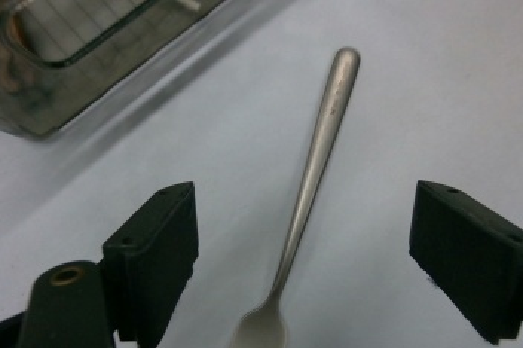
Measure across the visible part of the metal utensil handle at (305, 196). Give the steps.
True size ~ 12.7 cm
Edges: (274, 298), (350, 49)
Size in the image = sqrt((350 - 274)**2 + (298 - 49)**2) = 260 px
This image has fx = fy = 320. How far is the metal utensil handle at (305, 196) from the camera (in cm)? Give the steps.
Depth = focal length * true size / size in the image = 320 * 12.7 / 260 = 15.6 cm
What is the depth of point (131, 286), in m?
0.061
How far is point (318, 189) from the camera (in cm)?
15.3
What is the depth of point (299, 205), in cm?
15.1
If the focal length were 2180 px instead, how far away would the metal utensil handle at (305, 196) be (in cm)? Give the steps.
Depth = focal length * true size / size in the image = 2180 * 12.7 / 260 = 106.5 cm
